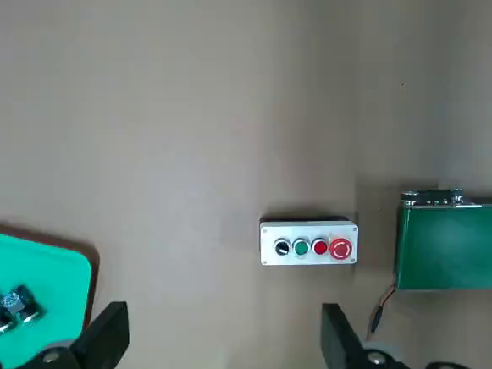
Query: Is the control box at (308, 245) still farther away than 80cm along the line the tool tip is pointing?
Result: No.
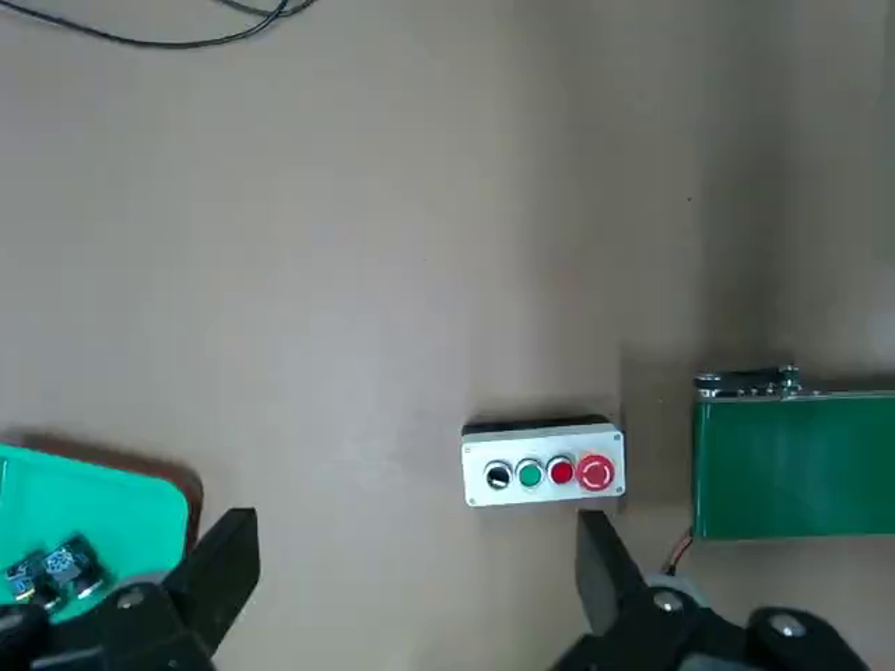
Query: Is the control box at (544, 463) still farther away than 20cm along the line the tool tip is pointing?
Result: Yes.
